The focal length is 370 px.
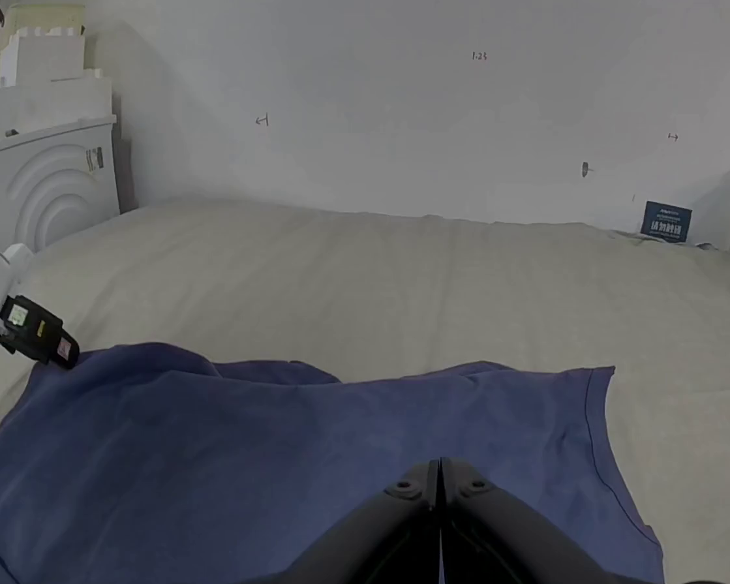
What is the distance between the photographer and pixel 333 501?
236 millimetres

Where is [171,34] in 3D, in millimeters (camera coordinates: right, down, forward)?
(-732, -878, 1007)

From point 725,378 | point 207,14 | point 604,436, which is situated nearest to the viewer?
point 604,436

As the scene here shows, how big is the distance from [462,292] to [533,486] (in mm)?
346

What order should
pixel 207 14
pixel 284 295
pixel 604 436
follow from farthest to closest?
pixel 207 14 > pixel 284 295 > pixel 604 436

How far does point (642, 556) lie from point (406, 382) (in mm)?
242

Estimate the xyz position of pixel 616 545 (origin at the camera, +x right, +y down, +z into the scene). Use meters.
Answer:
(0.155, 0.171, 0.166)

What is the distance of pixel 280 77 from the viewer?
39.21 inches

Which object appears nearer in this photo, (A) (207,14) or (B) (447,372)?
(B) (447,372)

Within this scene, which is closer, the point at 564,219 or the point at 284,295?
the point at 284,295

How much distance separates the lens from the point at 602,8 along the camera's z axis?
0.67 meters

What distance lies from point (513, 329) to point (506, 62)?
796 millimetres

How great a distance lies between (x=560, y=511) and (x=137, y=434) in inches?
13.68

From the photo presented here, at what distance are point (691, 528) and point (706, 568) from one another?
0.04 metres

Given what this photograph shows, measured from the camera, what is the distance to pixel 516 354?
0.39 m

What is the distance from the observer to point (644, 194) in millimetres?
852

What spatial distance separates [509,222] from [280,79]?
0.81m

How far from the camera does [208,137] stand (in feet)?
3.71

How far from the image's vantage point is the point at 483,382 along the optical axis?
301 millimetres

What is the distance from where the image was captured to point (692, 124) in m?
0.72

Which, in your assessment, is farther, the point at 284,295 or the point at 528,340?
the point at 284,295

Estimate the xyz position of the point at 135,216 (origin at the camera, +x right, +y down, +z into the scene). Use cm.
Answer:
(-71.4, -22.5, 100.7)

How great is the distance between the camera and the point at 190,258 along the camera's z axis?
0.67 m
